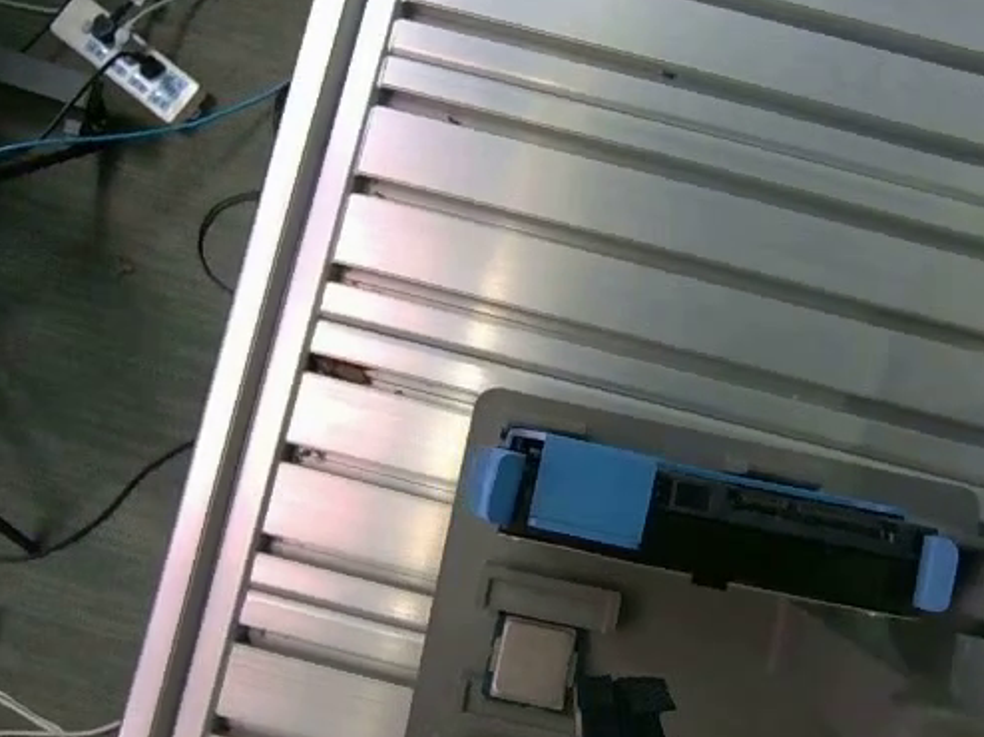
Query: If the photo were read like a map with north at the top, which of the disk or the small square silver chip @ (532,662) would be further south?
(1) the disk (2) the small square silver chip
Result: (2)
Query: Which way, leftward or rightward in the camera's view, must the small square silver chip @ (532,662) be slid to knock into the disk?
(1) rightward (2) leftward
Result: (1)
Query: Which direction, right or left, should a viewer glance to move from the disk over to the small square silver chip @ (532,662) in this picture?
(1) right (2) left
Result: (2)
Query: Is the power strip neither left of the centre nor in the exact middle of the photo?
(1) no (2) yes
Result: (1)
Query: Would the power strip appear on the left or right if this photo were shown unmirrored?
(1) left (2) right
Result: (1)
